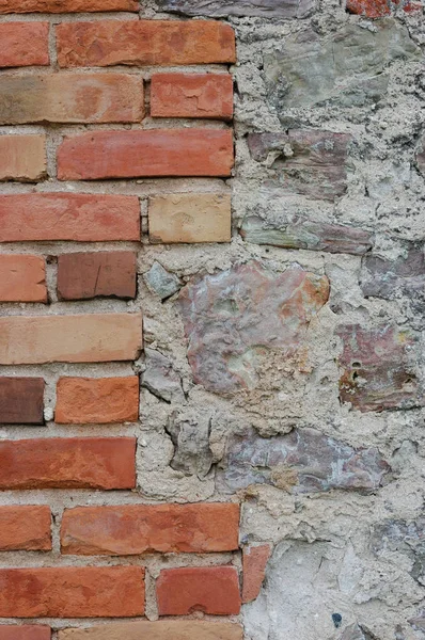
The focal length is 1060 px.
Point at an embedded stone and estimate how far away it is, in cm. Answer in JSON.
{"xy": [298, 464], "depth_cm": 143.5}
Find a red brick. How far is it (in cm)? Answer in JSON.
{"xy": [144, 42], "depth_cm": 144.0}
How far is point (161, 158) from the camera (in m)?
1.433
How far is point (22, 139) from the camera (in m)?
1.441
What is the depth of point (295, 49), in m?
1.453
